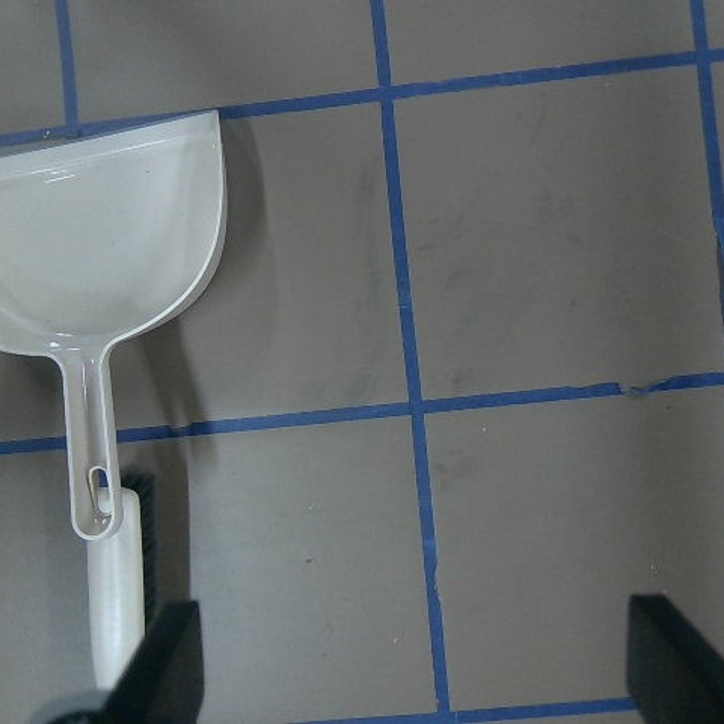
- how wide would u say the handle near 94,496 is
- ~3.1 cm
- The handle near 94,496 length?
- ~12.6 cm
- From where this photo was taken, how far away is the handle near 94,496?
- ~46.0 cm
